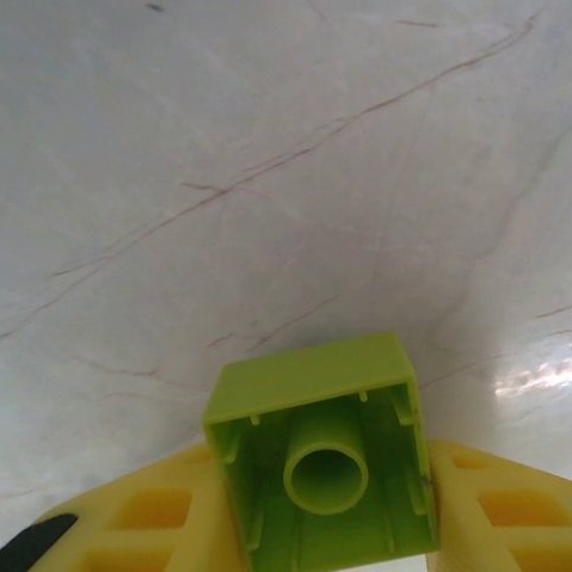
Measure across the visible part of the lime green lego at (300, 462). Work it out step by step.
Actual span ≈ 3.2 cm
Edge pixels: (224, 478), (424, 438)
Span in pixels = √((424 − 224)² + (478 − 438)²) = 204 px
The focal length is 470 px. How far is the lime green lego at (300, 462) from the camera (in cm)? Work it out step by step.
Distance from the camera = focal length × actual span / span in pixels = 470 × 3.2 / 204 = 7.4 cm
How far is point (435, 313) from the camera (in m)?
0.090
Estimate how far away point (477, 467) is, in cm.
7.7
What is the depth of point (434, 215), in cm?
8.6
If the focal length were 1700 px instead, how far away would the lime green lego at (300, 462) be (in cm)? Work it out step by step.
Distance from the camera = focal length × actual span / span in pixels = 1700 × 3.2 / 204 = 26.7 cm
